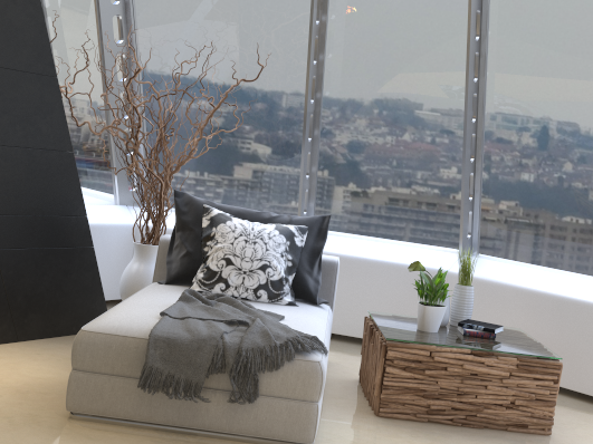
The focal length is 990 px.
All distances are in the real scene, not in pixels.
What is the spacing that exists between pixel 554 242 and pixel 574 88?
1123mm

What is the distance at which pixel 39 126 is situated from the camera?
231 inches

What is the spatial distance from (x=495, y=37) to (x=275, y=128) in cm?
182

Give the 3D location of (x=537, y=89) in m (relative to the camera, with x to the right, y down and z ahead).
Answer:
(1.66, -0.91, 6.74)

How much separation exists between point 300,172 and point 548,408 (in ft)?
9.14

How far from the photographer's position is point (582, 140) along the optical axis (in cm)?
659

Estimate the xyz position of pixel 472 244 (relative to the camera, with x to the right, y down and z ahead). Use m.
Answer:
(1.33, 0.17, 7.47)

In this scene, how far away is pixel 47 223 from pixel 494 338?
274cm

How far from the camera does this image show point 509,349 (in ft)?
17.6

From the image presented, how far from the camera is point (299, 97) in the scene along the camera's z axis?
748 centimetres

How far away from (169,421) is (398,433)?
1.20 m

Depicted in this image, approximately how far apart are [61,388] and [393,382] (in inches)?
67.1

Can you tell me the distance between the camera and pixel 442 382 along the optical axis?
5.29 meters

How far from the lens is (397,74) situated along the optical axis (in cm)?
722

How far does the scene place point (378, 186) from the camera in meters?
7.55

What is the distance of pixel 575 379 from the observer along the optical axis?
630 centimetres

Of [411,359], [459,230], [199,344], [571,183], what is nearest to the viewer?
[199,344]

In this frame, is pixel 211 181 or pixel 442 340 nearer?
pixel 442 340

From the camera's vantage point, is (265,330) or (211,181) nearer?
(265,330)

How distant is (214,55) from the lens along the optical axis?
7543 mm

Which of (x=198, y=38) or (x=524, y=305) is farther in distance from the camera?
(x=198, y=38)

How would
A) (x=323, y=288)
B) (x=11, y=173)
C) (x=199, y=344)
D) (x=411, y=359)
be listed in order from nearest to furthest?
(x=199, y=344), (x=411, y=359), (x=11, y=173), (x=323, y=288)

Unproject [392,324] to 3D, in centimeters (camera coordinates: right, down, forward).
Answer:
(55, 59, 573)
